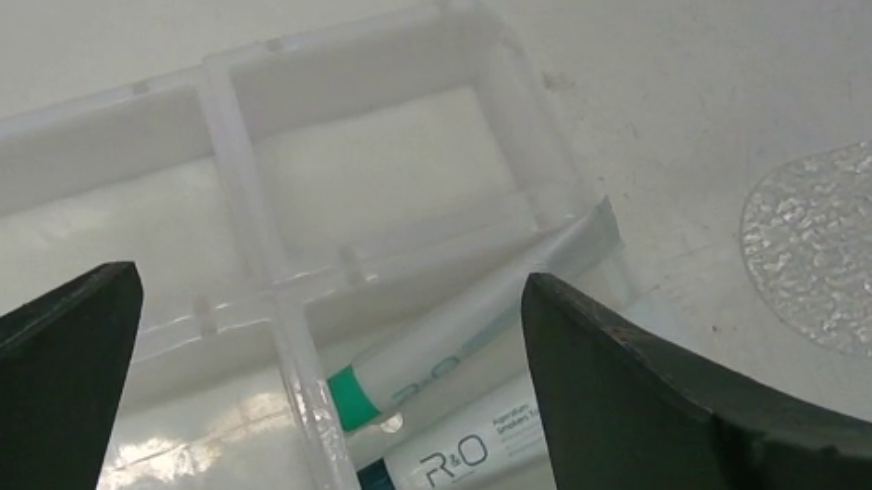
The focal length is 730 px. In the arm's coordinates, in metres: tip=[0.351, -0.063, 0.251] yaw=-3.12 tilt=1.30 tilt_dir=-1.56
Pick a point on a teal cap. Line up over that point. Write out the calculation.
Teal cap: pixel (353, 405)
Spot straight below the gripper: (328, 402)
Gap right in the image ≈ 0.011 m
Gap up in the image ≈ 0.006 m
Image right, in the arm's axes = (cos(yaw), sin(yaw)) = (cos(-3.12), sin(-3.12)) = (-1.000, -0.022)
Image up, in the arm's axes = (-sin(yaw), cos(yaw)) = (0.022, -1.000)
Move = gap right × image right + gap up × image up = 0.011 × (-1.000, -0.022) + 0.006 × (0.022, -1.000) = (-0.011, -0.006) m
Goal = tip + move = (0.351, -0.063) + (-0.011, -0.006) = (0.340, -0.069) m
Distance to move = √((-0.011)² + (-0.006)²) = 0.013 m
Lined up before the move (within 0.02 m)? 0.013 < 0.02, so yes
